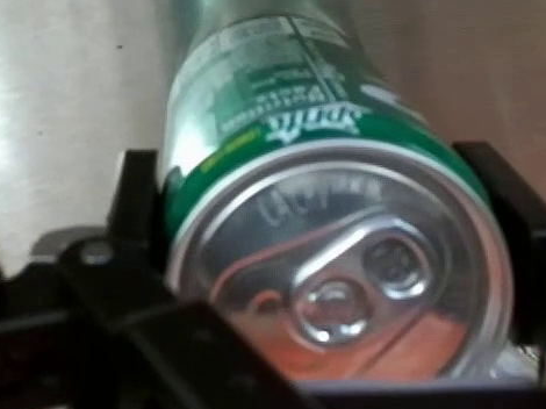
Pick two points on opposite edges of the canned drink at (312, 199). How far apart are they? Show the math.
Physical size ≈ 4.9 cm
Edges: (165, 205), (484, 192)
Apparent size = √((484 - 165)² + (205 - 192)²) = 319 px
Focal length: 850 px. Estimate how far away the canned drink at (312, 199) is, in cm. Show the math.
Distance = focal length × physical size / apparent size = 850 × 4.9 / 319 = 13.1 cm
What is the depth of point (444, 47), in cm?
23.2
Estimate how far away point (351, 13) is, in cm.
23.2
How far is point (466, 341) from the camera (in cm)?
13.3
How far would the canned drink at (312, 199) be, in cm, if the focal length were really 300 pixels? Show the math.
Distance = focal length × physical size / apparent size = 300 × 4.9 / 319 = 4.6 cm
